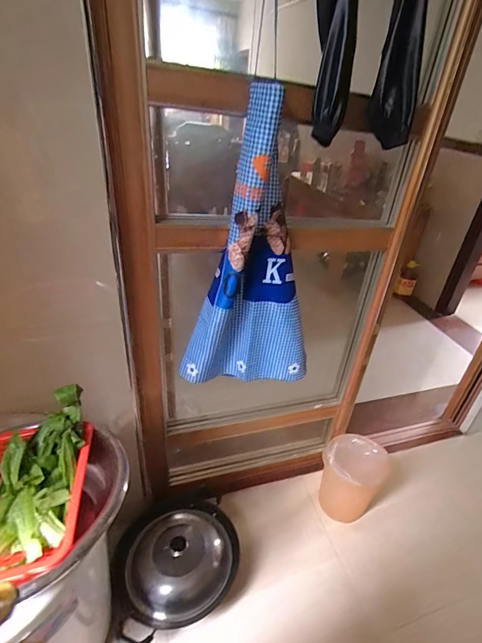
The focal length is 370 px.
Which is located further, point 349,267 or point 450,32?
point 349,267

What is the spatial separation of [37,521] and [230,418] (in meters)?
0.675

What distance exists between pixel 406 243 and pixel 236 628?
2422 millimetres

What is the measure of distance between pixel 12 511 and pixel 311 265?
161.8 centimetres

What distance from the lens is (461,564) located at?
3.900 ft

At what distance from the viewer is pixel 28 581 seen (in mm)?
516

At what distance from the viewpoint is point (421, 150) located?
35.26 inches

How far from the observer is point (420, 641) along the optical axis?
3.235 feet

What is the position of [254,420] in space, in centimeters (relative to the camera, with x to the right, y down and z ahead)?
(5.6, 35.1, 125.7)

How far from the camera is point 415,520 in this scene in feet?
4.230

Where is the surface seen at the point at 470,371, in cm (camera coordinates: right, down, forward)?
(112.3, 24.7, 166.3)

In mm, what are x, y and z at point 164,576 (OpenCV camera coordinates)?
(-213, 733, 1033)

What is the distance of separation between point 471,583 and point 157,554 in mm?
1056

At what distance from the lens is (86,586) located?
0.973 meters

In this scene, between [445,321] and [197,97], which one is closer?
[197,97]

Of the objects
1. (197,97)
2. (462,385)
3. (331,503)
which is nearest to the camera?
(197,97)

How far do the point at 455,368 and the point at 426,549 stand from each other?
5.252 ft

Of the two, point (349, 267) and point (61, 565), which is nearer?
point (61, 565)

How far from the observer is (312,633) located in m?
1.013

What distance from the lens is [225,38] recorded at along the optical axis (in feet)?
2.951

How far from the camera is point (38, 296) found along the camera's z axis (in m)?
1.306

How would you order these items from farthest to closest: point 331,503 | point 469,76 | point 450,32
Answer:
point 469,76
point 331,503
point 450,32

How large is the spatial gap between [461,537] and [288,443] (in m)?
0.737
